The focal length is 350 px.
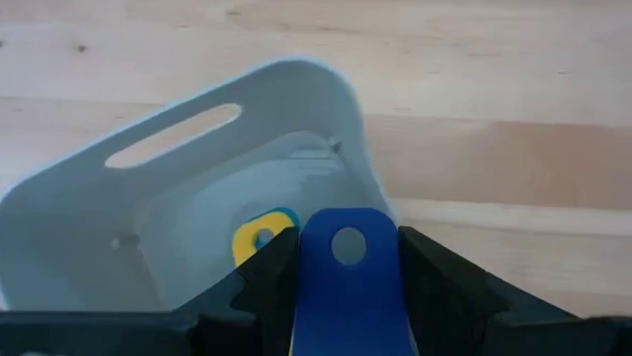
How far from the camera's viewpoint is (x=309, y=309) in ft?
0.327

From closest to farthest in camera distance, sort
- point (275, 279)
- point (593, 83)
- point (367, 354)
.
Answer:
1. point (275, 279)
2. point (367, 354)
3. point (593, 83)

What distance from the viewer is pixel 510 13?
0.674ft

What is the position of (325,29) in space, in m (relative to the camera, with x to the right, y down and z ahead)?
(0.006, -0.086, 0.205)

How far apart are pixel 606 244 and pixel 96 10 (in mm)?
324

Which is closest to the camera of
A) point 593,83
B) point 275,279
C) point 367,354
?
point 275,279

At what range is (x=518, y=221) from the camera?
198 millimetres

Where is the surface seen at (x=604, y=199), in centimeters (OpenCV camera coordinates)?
(16.3, 1.2, 19.8)

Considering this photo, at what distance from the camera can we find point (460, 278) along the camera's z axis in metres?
0.072

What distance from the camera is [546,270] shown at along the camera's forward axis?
196 mm

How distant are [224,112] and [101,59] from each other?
80 millimetres

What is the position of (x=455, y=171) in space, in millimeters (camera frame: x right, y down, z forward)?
(79, -4, 200)

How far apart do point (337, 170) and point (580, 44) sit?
16.0cm

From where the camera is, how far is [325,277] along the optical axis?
10.1 cm

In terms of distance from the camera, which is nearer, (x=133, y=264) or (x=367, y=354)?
(x=367, y=354)

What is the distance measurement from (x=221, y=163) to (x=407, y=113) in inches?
4.32

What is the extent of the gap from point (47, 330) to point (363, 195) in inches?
6.71

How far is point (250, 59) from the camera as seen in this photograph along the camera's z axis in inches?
8.04

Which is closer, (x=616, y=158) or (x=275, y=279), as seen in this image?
(x=275, y=279)

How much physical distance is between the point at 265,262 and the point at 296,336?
33mm

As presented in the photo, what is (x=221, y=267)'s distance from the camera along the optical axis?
0.642 ft

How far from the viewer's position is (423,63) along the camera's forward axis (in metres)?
0.204
